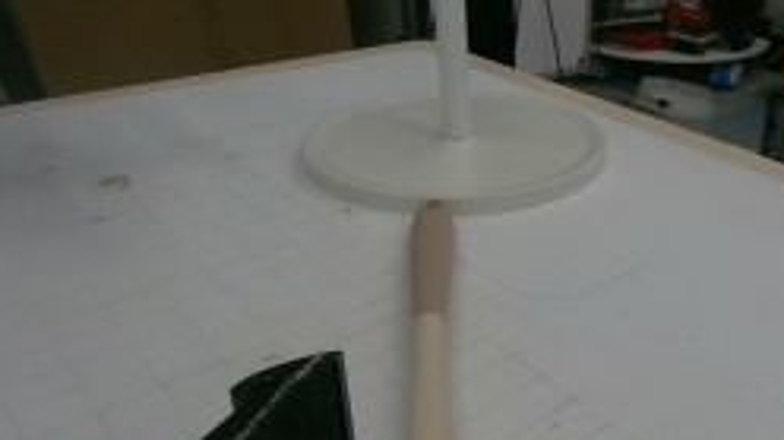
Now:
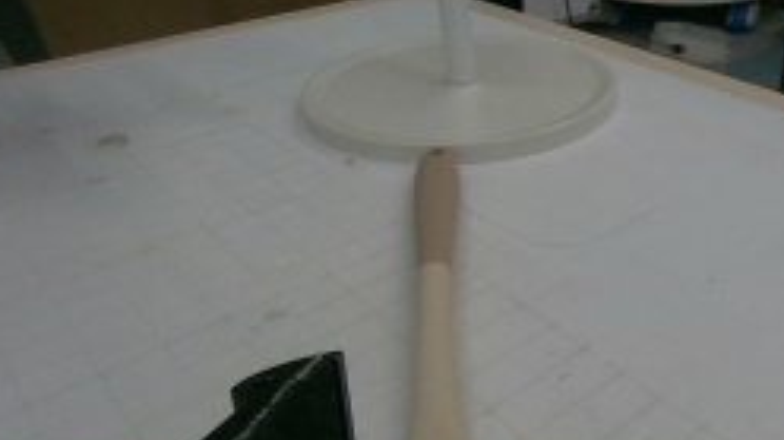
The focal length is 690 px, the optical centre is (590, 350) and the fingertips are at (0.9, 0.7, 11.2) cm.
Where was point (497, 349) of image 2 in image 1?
[489, 399]
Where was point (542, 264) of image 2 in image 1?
[533, 316]
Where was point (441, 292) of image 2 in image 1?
[435, 341]
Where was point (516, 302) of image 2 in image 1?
[508, 352]
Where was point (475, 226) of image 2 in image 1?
[469, 277]
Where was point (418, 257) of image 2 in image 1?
[414, 306]
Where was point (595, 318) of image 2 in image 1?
[584, 370]
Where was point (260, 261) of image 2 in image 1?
[259, 305]
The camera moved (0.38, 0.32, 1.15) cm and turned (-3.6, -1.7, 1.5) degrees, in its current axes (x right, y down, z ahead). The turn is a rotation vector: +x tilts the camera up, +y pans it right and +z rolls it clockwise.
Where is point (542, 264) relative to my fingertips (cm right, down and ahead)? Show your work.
Match in image 1: (533, 316)
Lens distortion: small
With the camera's turn undone = (533, 316) rotated by (3.6, 1.7, -1.5) degrees = (552, 274)
Disparity in x = 552 - 542 = 10 px
Pixels from centre = 552 - 590 = -38 px
Depth = (focal length * move right - pixels from centre * move ahead) / disparity = (690 * 0.38 - (-38) * 1.15) / 10 = (262.2 - (-43.7)) / 10 = 305.9 / 10 = 30.6 cm
Right of the camera = (x - centre x) * depth / focal length = (542 - 590) * 30.6 / 690 = -2.1 cm
Down from the camera = (y - centre y) * depth / focal length = (264 - 350) * 30.6 / 690 = -3.8 cm
Offset = (right, down, depth) - fingertips = (-2.1, -3.8, 30.6) - (0.9, 0.7, 11.2) = (-3.0, -4.5, 19.4) cm
Would the fingertips close on that exact spot? no
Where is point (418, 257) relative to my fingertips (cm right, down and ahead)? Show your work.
Match in image 1: (414, 306)
Lens distortion: small
With the camera's turn undone = (414, 306) rotated by (3.6, 1.7, -1.5) degrees = (433, 267)
Disparity in x = 433 - 418 = 15 px
Pixels from centre = 433 - 590 = -157 px
Depth = (focal length * move right - pixels from centre * move ahead) / disparity = (690 * 0.38 - (-157) * 1.15) / 15 = (262.2 - (-180.55)) / 15 = 442.75 / 15 = 29.5 cm
Right of the camera = (x - centre x) * depth / focal length = (418 - 590) * 29.5 / 690 = -7.4 cm
Down from the camera = (y - centre y) * depth / focal length = (257 - 350) * 29.5 / 690 = -4.0 cm
Offset = (right, down, depth) - fingertips = (-7.4, -4.0, 29.5) - (0.9, 0.7, 11.2) = (-8.3, -4.7, 18.3) cm
Would the fingertips close on that exact spot? no
